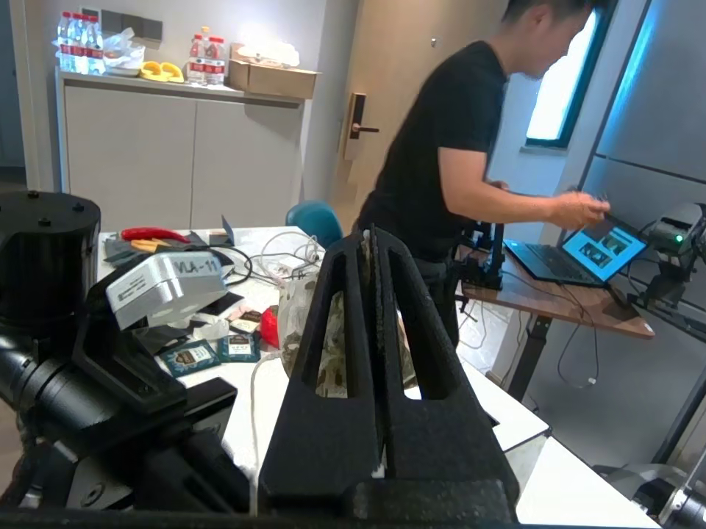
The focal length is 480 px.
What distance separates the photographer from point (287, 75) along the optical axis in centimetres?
221.2

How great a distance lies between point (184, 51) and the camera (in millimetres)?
2133

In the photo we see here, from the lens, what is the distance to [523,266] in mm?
1546

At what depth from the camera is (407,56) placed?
259.0cm

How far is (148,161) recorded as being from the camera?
208.2cm

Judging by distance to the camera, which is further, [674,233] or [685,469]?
[685,469]

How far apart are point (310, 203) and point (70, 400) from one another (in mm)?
1690

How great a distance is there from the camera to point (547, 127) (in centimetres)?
368.0

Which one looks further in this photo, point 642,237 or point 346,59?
point 346,59

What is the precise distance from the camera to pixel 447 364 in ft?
0.29

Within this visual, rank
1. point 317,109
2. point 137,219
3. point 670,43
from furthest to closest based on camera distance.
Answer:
point 317,109, point 137,219, point 670,43

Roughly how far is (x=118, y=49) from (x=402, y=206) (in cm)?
150.4

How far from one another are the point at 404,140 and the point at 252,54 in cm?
145.5

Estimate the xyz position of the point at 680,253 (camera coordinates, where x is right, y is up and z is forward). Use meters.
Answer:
(0.791, 0.026, 1.177)

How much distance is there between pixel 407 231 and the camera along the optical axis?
1.25m

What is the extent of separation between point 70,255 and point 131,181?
207.1 cm

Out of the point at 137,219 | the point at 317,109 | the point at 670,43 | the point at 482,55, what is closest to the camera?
the point at 482,55

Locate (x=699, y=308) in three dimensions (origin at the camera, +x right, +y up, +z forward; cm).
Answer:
(106.8, -13.6, 150.5)

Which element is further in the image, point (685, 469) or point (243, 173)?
point (243, 173)

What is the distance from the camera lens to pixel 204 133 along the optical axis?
85.24 inches

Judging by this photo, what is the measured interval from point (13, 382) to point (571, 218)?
3.822ft

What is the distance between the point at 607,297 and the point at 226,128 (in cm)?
173.4

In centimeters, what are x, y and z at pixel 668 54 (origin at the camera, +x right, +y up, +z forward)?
(103.4, 69.2, 159.3)
